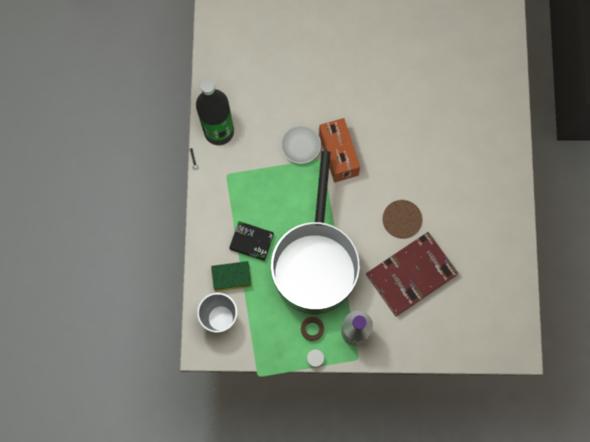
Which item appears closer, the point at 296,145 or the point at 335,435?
the point at 296,145

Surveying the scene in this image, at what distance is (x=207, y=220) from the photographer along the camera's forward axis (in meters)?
2.318

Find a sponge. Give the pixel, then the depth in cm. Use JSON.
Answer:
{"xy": [231, 276], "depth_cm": 225.1}

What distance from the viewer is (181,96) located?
3104mm

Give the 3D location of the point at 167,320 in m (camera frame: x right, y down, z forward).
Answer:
(-0.390, 0.306, 2.933)

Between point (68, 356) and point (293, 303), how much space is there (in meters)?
1.027

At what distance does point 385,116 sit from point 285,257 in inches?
17.15

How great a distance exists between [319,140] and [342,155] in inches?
3.63

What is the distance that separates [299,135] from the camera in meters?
2.361

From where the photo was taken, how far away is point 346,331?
212.2cm

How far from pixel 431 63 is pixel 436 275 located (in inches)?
21.57

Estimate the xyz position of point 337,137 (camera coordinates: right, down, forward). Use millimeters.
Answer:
(101, -200, 2286)

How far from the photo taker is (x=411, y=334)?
225.0cm

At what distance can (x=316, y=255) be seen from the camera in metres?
2.291

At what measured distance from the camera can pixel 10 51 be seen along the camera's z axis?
3144 millimetres

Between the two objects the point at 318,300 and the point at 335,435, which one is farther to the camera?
the point at 335,435

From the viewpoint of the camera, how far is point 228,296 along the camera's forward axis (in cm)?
216.9

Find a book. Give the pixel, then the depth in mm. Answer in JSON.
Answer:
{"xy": [411, 274], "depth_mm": 2257}
